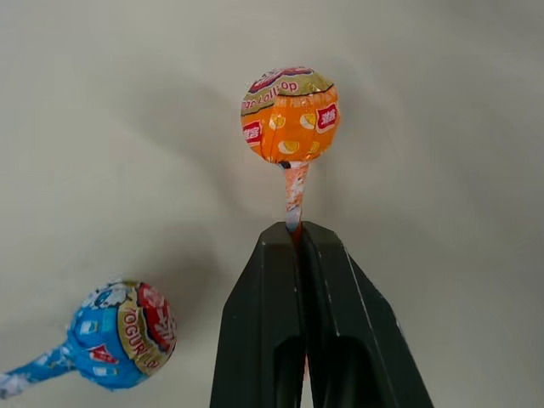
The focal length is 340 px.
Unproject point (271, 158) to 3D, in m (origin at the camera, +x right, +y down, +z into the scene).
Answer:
(0.000, -0.013, 0.097)

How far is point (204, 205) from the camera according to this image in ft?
0.396

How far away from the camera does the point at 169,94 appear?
0.126 metres

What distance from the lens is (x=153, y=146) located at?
12.2cm

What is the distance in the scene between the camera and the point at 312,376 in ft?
0.224

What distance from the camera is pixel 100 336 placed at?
0.292 feet

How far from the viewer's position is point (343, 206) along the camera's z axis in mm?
121

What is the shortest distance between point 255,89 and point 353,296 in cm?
6.6

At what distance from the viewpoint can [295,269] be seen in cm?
6.9

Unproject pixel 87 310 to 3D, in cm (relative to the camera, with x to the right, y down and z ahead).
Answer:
(-5.2, 3.0, 9.4)

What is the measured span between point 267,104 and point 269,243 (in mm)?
41

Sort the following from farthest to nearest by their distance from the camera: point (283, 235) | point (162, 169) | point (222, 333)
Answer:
1. point (162, 169)
2. point (283, 235)
3. point (222, 333)

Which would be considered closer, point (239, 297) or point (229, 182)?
point (239, 297)

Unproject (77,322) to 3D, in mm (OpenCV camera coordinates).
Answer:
(-53, 32, 91)

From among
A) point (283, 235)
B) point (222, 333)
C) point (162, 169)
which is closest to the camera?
point (222, 333)

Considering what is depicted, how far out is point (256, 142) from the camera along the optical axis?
97 millimetres

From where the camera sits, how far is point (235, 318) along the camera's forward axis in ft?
0.205

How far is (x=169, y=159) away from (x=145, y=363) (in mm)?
67

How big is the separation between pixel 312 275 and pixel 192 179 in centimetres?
6.7

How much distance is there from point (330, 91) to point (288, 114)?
16 millimetres

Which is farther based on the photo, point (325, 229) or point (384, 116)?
point (384, 116)

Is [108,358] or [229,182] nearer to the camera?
[108,358]
